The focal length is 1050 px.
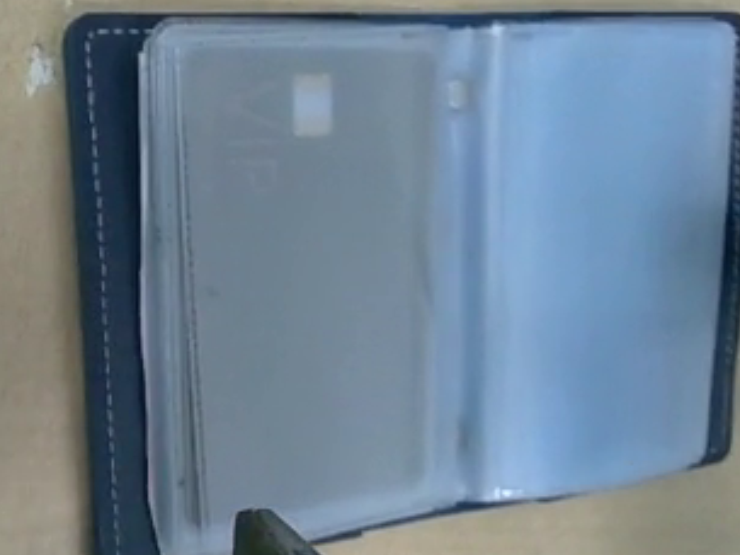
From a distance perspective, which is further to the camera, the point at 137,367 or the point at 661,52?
the point at 661,52

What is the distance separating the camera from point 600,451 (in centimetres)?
23.8

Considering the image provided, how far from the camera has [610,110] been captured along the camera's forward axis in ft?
0.755

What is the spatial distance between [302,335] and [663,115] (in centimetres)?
9.1

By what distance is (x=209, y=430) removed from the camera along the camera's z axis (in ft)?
0.627

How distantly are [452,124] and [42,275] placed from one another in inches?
3.38

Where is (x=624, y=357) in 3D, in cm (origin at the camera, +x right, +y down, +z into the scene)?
(5.2, 1.8, 24.0)

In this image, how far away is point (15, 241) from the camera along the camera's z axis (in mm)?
175

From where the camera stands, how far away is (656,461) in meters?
0.247

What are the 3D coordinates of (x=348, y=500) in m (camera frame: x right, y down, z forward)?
(-0.005, 0.045, 0.210)

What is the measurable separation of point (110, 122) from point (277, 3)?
4.3 cm

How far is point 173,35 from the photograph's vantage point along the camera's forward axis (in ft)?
0.587

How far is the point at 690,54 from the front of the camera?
0.239 meters

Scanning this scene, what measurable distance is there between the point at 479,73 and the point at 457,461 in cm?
7.8

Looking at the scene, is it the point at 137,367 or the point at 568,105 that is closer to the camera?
the point at 137,367

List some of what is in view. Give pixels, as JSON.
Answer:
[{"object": "clear sleeve", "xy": [598, 253]}]

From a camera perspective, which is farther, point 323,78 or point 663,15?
point 663,15

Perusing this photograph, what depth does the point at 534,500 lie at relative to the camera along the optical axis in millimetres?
234
